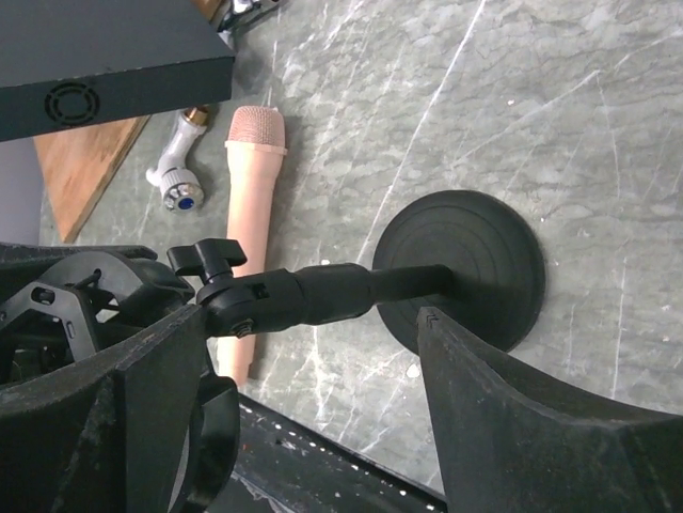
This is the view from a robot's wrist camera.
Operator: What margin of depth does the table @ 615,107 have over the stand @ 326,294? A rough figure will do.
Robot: 7 cm.
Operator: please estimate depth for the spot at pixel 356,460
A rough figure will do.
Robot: 34 cm.
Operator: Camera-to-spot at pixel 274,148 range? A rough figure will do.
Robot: 36 cm.
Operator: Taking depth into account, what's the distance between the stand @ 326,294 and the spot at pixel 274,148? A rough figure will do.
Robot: 21 cm.
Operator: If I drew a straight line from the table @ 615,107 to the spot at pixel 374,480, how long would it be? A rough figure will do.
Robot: 28 cm.
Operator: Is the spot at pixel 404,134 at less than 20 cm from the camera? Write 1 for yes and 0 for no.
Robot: 0
